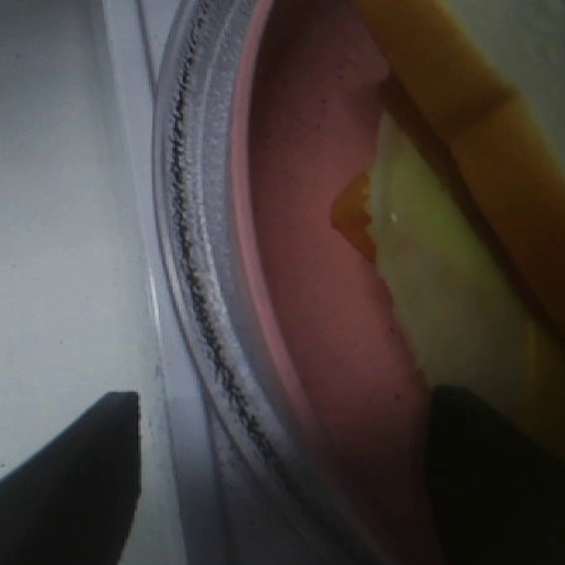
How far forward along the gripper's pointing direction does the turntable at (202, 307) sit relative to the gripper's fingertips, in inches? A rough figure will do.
approximately 1 inch
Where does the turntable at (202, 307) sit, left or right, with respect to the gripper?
left
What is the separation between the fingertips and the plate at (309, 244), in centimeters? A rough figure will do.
approximately 5 centimeters
